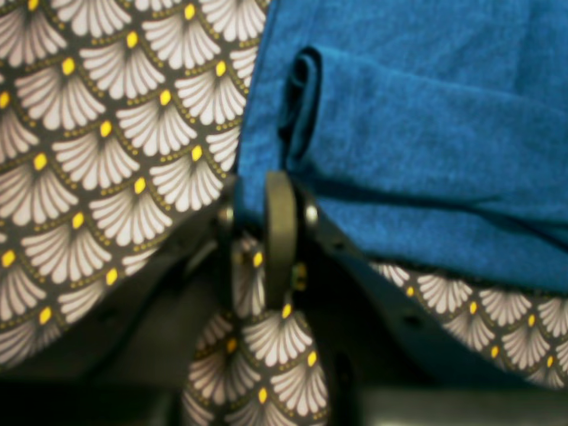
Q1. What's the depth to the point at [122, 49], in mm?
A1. 132 mm

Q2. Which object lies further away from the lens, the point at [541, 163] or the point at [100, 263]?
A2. the point at [541, 163]

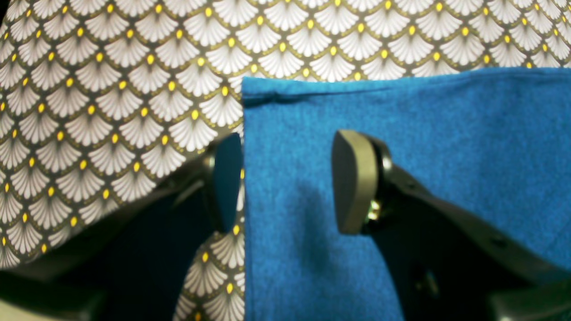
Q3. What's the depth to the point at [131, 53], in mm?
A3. 185 mm

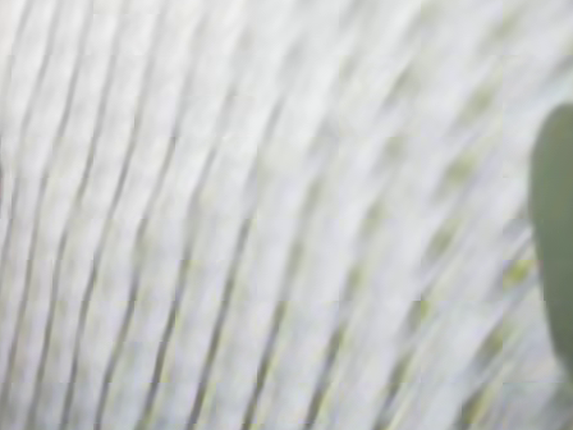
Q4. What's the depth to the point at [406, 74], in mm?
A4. 249 mm

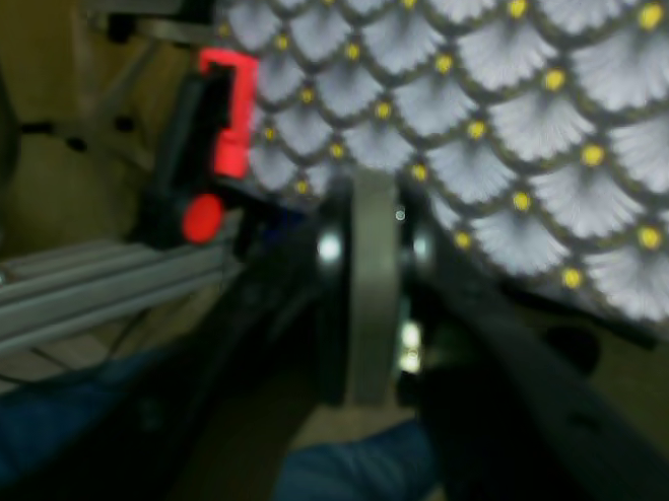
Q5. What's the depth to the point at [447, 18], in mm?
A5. 183 mm

